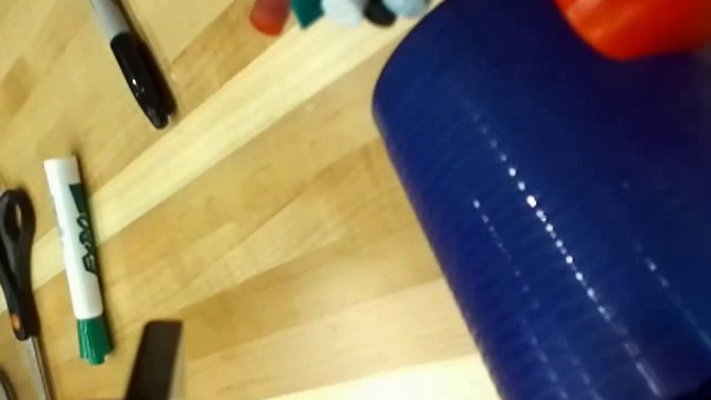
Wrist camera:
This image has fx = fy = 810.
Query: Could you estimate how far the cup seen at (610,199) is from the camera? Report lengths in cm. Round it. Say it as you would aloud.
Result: Fifteen centimetres.
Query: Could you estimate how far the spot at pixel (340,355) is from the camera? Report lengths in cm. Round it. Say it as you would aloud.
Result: Thirty-one centimetres.
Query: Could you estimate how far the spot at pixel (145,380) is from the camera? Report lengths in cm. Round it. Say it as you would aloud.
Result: Thirteen centimetres.
